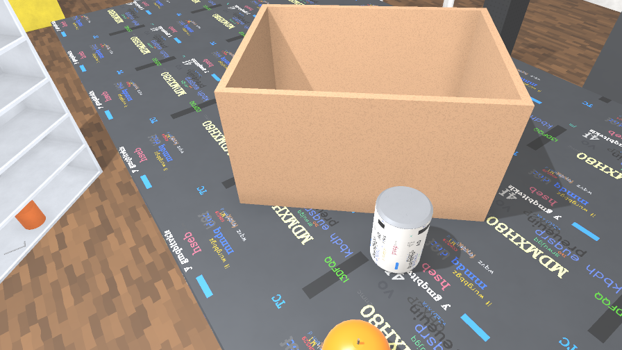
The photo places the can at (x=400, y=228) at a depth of 489mm.
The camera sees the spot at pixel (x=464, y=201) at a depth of 598mm.
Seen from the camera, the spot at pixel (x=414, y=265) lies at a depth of 558mm.
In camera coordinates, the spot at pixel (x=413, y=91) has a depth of 801mm.
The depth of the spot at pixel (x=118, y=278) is 1274mm.
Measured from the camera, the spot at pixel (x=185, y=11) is 1280mm away.
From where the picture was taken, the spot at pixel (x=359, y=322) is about 445mm away.
